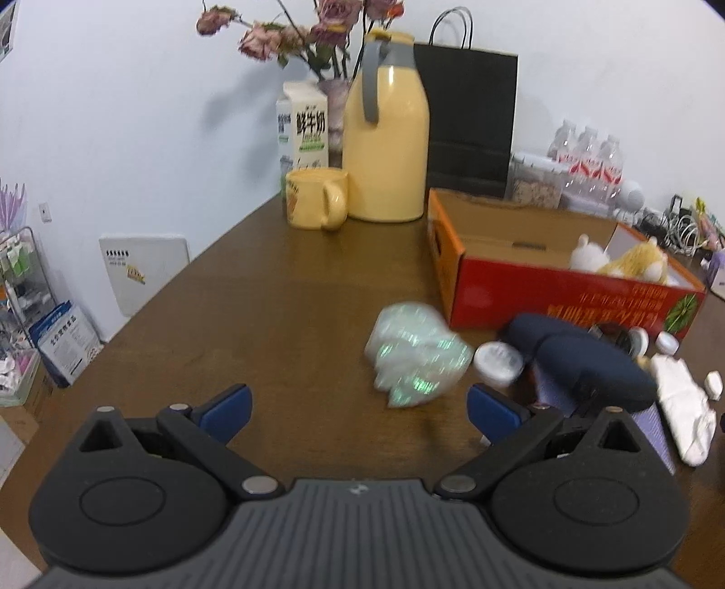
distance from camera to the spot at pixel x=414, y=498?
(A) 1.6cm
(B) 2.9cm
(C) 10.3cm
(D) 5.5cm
(D)
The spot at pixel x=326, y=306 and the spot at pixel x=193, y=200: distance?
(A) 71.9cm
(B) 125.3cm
(A)
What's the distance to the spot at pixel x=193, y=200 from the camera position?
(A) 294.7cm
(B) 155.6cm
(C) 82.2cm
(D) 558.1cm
(C)
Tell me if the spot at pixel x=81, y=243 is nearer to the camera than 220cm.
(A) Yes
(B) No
(A)
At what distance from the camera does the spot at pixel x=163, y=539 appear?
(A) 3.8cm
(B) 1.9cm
(A)
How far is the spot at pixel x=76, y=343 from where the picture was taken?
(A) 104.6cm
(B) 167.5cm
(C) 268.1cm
(A)
